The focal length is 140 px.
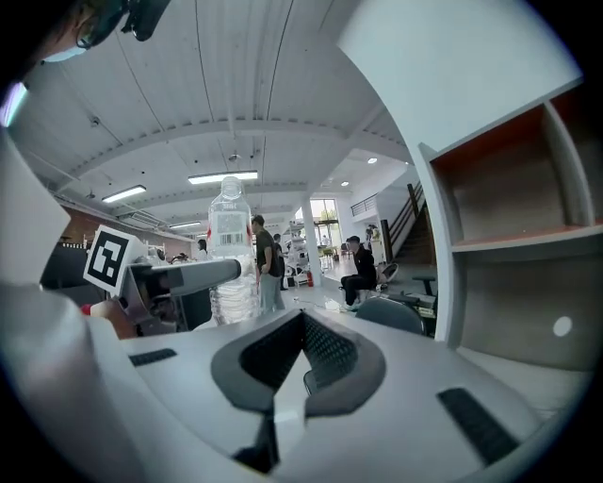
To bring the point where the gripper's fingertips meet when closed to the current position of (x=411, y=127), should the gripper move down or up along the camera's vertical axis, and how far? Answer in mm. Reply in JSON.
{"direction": "up", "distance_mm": 429}

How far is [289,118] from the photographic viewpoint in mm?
1562

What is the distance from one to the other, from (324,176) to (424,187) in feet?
9.233

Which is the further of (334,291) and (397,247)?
(397,247)

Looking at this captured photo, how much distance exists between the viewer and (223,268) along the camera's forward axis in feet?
0.465

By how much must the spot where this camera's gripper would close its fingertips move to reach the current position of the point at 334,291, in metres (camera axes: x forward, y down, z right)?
(2.842, 1.065, 0.680)

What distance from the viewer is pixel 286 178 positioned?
3.321m

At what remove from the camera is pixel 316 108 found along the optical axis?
145.2 centimetres

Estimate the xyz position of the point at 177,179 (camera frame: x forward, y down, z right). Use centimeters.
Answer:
(227.1, -126.6, -263.4)

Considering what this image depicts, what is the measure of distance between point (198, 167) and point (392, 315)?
3312 mm

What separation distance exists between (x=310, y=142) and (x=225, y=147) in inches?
54.93

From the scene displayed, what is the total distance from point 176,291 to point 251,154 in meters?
2.715

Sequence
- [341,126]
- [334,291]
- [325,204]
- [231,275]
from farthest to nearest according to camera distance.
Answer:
[325,204], [334,291], [341,126], [231,275]

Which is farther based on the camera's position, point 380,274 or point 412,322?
point 380,274

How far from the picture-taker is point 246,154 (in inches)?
84.86

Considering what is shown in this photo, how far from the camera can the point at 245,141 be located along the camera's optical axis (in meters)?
1.843

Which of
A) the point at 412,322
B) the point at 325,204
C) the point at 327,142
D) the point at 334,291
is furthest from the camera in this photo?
the point at 325,204

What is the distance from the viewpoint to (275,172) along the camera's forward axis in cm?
292.4

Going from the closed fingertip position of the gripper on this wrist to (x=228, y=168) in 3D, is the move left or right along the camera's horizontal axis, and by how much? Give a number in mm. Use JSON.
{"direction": "left", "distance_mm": 1464}

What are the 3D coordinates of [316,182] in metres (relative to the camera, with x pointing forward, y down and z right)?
(3.284, -1.391, 0.295)

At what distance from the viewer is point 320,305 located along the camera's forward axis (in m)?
2.426

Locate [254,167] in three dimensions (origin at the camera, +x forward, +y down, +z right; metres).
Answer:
(2.599, -1.462, -0.982)

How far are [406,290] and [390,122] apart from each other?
252.3cm

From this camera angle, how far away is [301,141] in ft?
6.805

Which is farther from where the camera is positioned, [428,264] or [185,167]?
[428,264]

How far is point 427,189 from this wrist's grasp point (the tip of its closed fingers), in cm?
50.9

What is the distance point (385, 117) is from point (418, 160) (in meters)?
2.136
